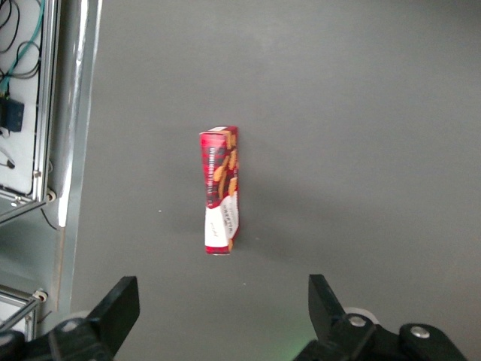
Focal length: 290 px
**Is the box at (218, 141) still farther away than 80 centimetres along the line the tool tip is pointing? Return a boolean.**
false

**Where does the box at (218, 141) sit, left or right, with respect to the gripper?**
Going by the photo, left.

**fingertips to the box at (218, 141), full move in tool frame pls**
It's 2.4 centimetres left, 7.0 centimetres up and 30.8 centimetres forward in the gripper's frame.

